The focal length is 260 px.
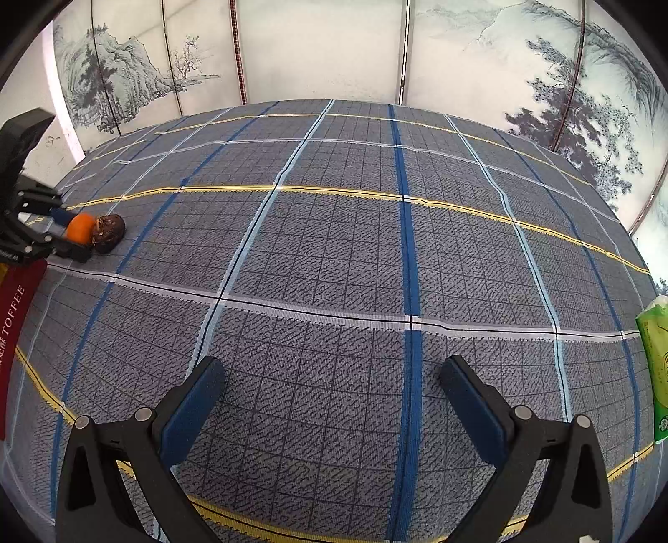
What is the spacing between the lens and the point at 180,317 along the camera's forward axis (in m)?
0.13

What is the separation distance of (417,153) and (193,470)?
0.32m

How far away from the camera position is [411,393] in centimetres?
10.5

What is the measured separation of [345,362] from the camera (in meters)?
0.11

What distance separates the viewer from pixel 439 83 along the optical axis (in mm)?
504

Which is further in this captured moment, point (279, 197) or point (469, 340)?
point (279, 197)

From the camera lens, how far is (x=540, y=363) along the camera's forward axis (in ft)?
0.35

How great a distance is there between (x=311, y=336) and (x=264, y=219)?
95 millimetres

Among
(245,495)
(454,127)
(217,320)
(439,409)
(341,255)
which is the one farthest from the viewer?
(454,127)

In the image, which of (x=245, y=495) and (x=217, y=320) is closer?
(x=245, y=495)

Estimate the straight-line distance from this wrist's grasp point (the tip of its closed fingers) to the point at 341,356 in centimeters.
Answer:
1.4

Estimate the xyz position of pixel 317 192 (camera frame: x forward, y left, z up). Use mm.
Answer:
(192, 13, 71)

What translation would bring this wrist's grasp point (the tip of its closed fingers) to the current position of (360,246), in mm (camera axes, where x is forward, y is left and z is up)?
(28, -15, 60)

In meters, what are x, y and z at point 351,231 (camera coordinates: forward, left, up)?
(0.165, -0.012, 0.034)

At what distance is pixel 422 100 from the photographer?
1.857 ft

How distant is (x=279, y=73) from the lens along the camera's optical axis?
562 millimetres

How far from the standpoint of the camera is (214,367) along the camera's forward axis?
9.8 centimetres

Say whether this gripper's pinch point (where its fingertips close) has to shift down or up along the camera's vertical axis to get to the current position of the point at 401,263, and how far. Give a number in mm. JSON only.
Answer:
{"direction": "up", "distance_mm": 49}

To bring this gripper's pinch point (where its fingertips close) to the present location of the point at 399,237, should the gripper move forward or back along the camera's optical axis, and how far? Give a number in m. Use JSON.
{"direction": "forward", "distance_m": 0.033}

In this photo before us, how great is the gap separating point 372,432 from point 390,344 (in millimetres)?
42

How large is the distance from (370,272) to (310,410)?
0.268ft

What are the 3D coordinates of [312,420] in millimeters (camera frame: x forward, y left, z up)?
(98, 9, -58)

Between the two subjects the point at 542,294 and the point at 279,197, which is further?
the point at 279,197

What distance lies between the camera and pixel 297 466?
0.09m

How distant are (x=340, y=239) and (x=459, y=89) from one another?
0.69 metres

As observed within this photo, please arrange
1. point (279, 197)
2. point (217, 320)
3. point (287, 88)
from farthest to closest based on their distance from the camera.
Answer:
1. point (287, 88)
2. point (279, 197)
3. point (217, 320)

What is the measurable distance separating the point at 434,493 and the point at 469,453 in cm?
2.4
